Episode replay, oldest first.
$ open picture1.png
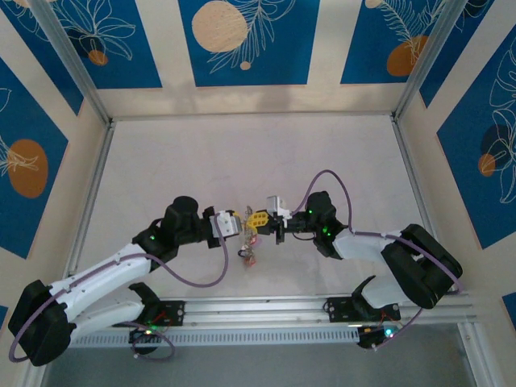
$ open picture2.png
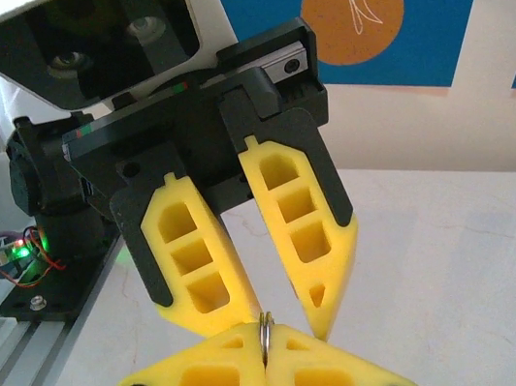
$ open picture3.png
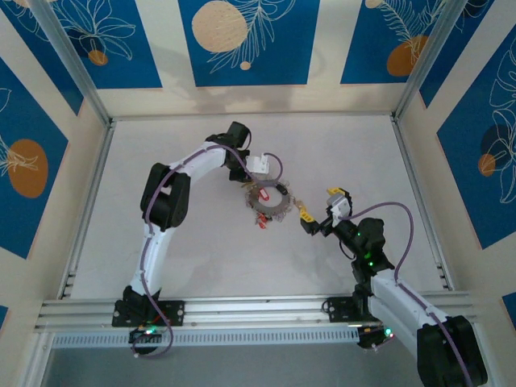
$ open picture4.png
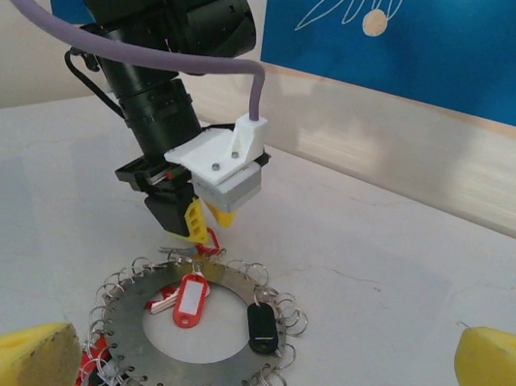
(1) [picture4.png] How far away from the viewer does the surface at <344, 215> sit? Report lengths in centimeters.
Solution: 48.4
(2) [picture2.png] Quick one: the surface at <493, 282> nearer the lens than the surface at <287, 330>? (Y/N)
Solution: N
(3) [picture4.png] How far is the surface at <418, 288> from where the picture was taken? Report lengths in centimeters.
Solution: 37.1
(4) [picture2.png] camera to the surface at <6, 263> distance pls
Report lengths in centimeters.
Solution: 37.6
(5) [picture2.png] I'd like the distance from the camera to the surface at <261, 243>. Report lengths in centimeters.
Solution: 45.2
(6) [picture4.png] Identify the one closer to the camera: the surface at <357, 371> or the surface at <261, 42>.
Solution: surface at <357, 371>
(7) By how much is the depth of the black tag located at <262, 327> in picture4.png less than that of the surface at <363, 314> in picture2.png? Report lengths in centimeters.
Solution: 6.0
